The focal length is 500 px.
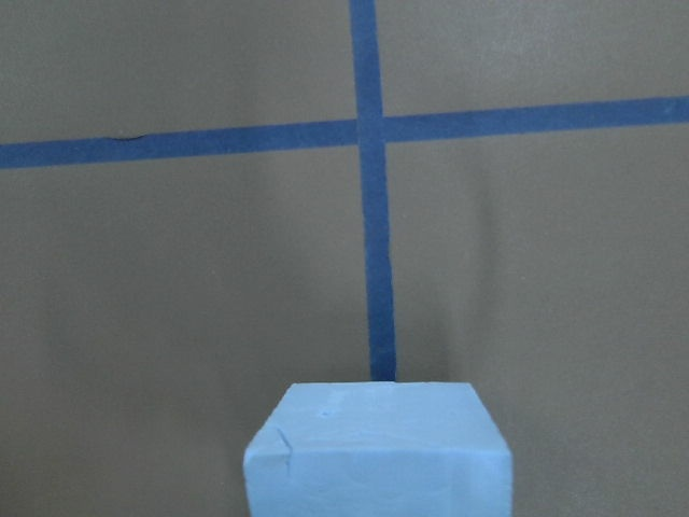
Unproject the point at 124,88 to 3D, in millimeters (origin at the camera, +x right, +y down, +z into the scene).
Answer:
(-86, -67, 195)

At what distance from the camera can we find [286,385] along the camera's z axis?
0.616 ft

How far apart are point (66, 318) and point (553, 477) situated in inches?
7.60

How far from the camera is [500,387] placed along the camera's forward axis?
7.21 inches

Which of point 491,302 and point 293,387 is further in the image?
point 491,302

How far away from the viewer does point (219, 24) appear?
0.634ft

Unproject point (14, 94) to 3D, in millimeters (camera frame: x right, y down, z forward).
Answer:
(-131, -66, 198)

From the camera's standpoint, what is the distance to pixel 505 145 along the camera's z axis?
18.5cm

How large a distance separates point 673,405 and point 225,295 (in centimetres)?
16.9

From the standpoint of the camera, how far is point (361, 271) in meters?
0.187

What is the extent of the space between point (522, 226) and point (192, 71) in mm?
139

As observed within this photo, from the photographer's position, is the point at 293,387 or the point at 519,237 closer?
the point at 293,387

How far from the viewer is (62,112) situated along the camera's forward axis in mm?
197

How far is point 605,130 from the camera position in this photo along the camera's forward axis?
18.3 cm

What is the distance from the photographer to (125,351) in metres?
0.192

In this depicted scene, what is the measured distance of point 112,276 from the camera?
0.194 meters

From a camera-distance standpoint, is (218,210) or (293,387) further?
(218,210)

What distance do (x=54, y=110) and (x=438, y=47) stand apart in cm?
15.2

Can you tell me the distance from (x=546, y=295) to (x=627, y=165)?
5.6cm

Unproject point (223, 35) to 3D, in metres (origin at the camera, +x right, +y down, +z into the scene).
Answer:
(-0.047, -0.087, 0.193)

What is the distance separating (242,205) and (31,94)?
0.317 feet
